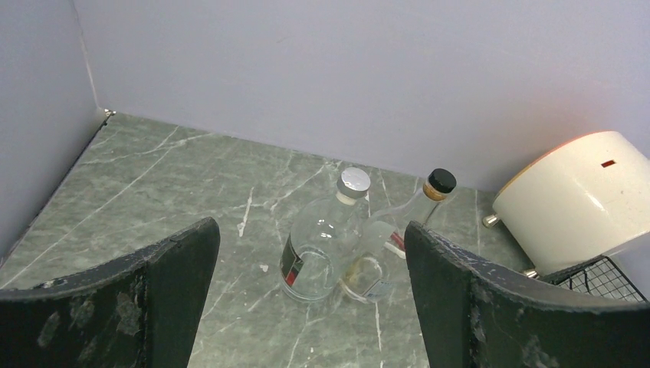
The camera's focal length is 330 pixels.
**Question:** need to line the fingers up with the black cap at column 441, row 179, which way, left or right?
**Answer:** Right.

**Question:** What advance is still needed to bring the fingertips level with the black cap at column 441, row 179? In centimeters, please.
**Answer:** 14.6 centimeters.

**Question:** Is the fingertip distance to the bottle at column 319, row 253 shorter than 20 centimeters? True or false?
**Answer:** False.

